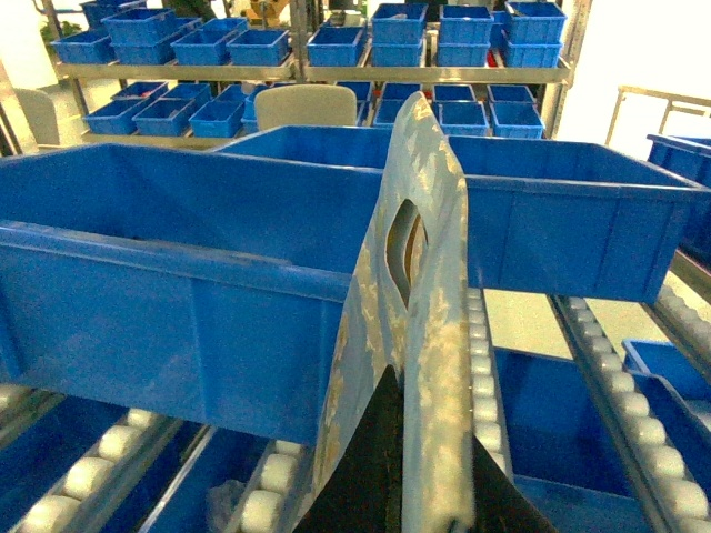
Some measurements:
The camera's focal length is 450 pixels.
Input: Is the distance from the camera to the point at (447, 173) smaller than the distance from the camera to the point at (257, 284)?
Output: yes
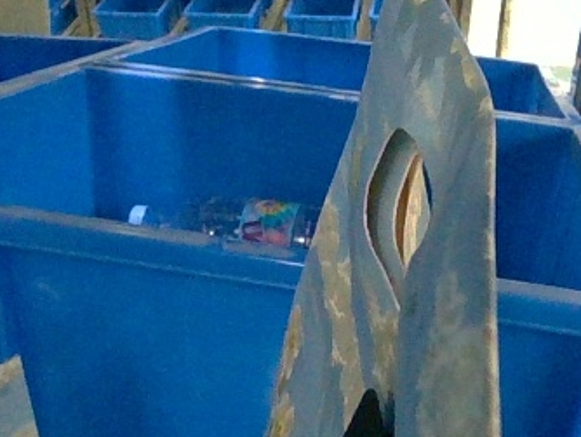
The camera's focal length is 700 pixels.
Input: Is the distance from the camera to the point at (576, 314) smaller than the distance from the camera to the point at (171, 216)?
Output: yes
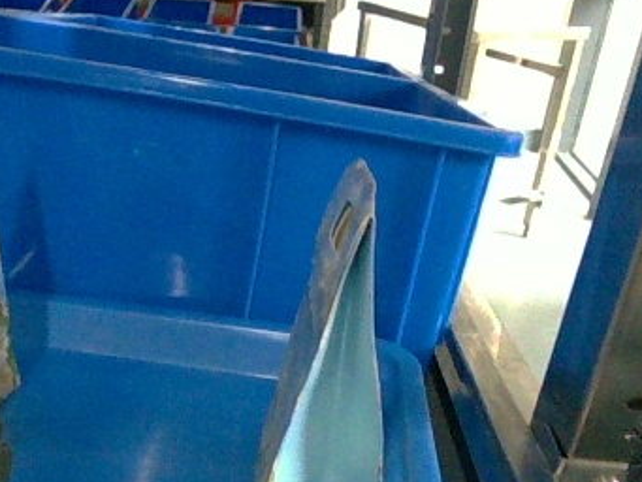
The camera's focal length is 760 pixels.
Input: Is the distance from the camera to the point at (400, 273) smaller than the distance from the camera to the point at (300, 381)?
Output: no
